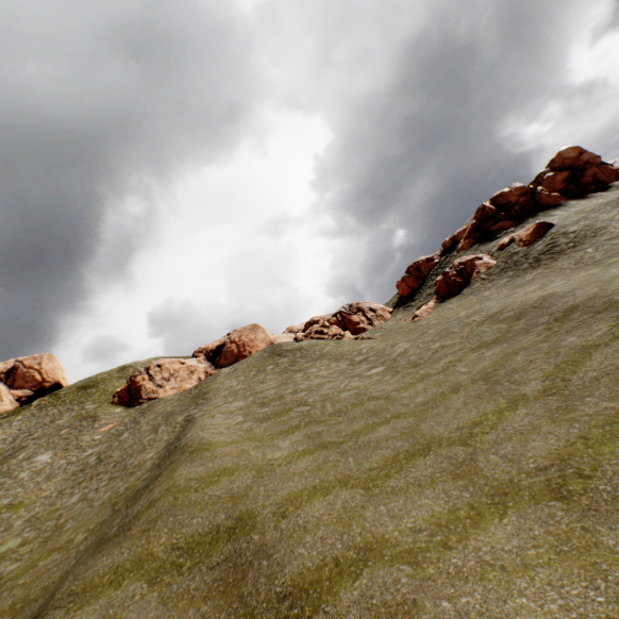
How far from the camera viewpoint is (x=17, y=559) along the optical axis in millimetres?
15932

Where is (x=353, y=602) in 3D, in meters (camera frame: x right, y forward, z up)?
(0.75, 5.95, -5.05)

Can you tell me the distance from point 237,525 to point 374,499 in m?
4.07

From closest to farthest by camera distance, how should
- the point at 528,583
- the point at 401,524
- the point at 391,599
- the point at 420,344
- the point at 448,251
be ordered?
the point at 528,583
the point at 391,599
the point at 401,524
the point at 420,344
the point at 448,251

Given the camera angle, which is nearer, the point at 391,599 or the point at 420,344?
the point at 391,599

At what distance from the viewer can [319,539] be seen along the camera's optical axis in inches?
310

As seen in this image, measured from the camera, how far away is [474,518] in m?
6.95

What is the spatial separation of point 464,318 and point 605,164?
3632 cm

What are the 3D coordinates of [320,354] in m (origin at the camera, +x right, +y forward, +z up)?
(1.01, 31.79, -4.24)

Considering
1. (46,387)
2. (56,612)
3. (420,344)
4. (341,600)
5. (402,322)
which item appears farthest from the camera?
(46,387)

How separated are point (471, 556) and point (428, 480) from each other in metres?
2.76

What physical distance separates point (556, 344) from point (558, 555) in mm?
9412

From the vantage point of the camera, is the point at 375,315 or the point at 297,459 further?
the point at 375,315

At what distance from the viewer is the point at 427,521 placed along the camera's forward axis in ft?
23.9

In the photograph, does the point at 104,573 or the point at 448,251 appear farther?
the point at 448,251

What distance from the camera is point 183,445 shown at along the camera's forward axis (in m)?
17.8

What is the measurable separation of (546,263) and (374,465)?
932 inches

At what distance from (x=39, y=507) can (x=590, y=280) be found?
115ft

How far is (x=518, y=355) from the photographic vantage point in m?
13.7

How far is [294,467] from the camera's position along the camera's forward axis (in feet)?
39.6

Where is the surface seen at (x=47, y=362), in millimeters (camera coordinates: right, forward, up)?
(-53058, 67623, -10717)

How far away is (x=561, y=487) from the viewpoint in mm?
6774

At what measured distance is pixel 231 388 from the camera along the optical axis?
3040 centimetres
